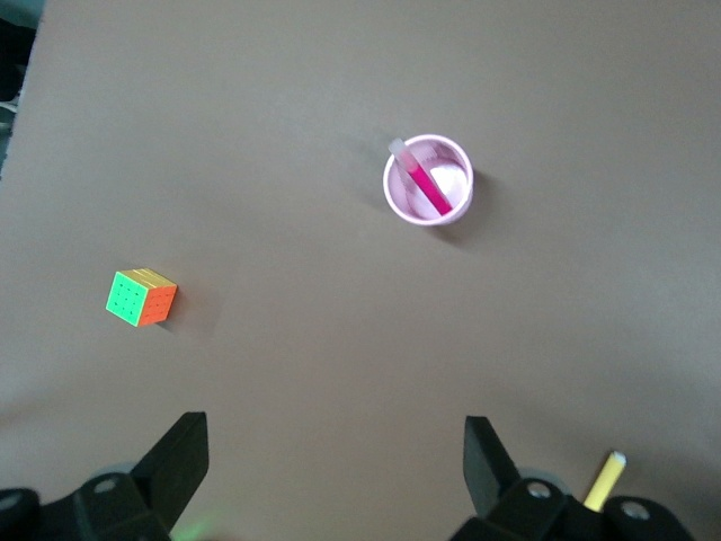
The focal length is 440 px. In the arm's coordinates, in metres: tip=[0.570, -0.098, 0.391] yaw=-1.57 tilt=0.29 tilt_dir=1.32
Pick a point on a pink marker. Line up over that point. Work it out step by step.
Pink marker: at (407, 160)
Spot straight below the gripper: (445, 318)
Gap right in the picture ≈ -0.024 m
Gap up in the picture ≈ 0.172 m
Picture right, in the arm's axes = (cos(yaw), sin(yaw)) = (cos(-1.57), sin(-1.57)) = (0.001, -1.000)
Picture up, in the arm's axes = (-sin(yaw), cos(yaw)) = (1.000, 0.001)
Move = gap right × picture right + gap up × picture up = -0.024 × (0.001, -1.000) + 0.172 × (1.000, 0.001) = (0.172, 0.024) m
Target = tip + move = (0.570, -0.098) + (0.172, 0.024) = (0.742, -0.074) m
Length of the move = √(0.172² + 0.024²) = 0.174 m
Already lined up (within 0.02 m)? 0.174 ≥ 0.02, so no
